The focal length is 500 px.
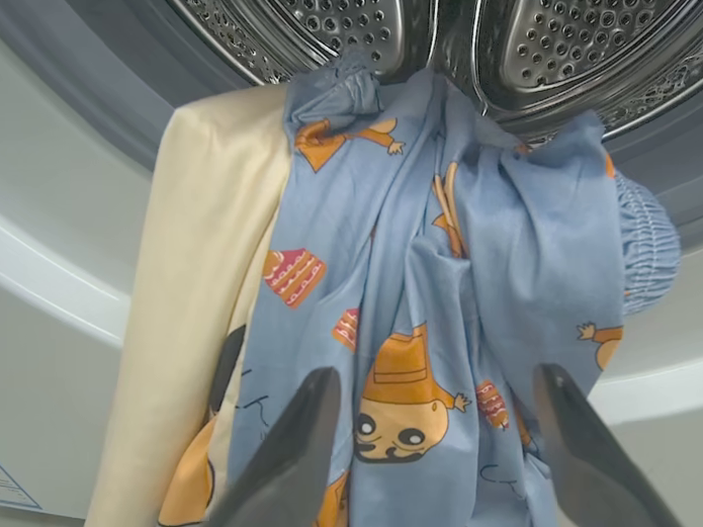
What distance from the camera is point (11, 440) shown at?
0.910 feet

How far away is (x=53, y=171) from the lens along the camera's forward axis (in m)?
0.178

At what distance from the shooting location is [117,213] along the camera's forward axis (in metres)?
0.189

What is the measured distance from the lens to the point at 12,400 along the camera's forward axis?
24.6cm

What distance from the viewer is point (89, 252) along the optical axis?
0.199m

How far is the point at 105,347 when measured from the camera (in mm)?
210

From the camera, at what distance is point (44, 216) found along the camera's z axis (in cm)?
19.1

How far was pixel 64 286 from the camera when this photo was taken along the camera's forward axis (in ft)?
0.664

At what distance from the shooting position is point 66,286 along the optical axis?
203 millimetres

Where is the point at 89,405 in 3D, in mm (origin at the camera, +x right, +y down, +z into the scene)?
(-121, 67, 247)
